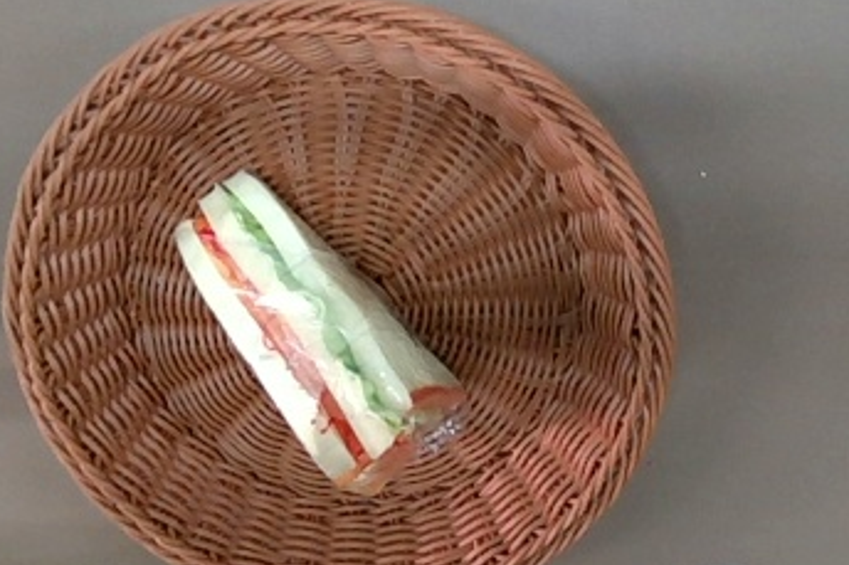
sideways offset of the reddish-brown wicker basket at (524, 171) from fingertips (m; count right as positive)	0.034
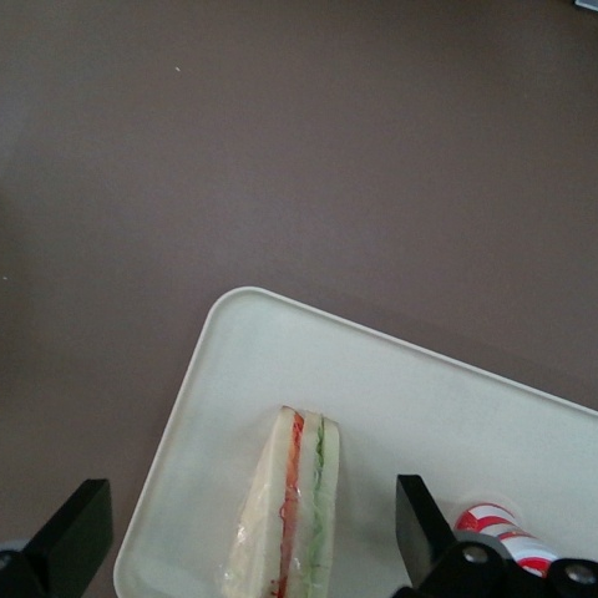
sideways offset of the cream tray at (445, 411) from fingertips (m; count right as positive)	0.134
